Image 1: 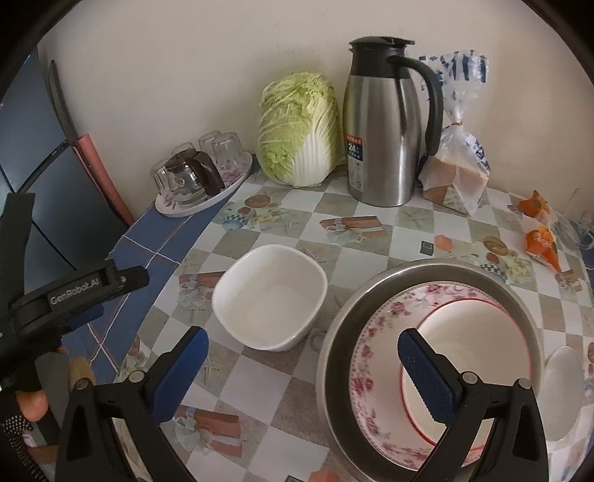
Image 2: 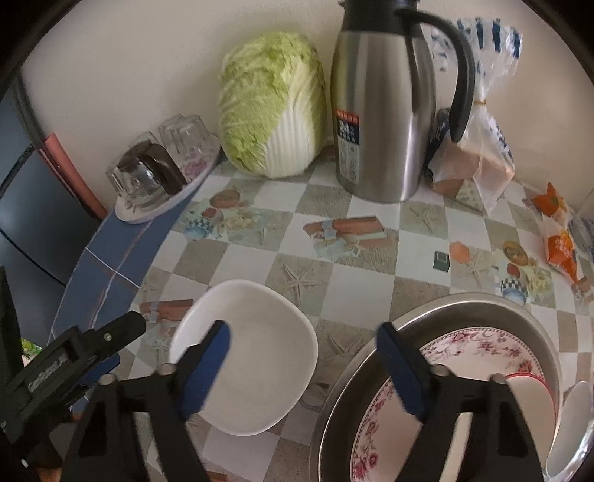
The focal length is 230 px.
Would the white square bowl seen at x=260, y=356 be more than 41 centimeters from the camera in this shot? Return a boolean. False
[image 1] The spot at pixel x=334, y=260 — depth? 30.7 centimeters
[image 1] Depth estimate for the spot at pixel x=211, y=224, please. 40.2 centimeters
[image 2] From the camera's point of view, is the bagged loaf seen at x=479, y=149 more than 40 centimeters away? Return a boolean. False
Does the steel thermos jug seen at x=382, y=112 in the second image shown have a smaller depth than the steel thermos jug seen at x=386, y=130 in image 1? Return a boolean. True
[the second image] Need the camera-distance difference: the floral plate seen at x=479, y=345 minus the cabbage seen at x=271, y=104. -7.0 centimeters
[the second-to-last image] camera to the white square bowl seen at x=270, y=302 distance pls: 27.7 centimeters
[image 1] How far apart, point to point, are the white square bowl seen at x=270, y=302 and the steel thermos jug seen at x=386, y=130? 28.6 centimeters
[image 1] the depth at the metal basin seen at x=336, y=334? 19.1 centimeters
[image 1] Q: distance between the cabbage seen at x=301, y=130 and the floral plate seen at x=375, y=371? 33.0 centimeters
